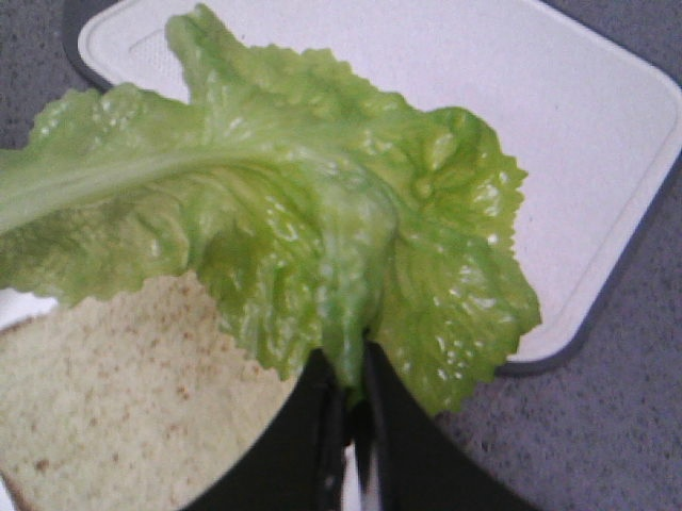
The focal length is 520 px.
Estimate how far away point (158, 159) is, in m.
0.129
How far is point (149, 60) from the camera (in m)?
0.284
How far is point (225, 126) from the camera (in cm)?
13.5
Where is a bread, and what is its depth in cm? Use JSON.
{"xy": [131, 404], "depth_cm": 18.7}
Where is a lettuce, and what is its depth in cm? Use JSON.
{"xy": [339, 215], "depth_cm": 12.3}
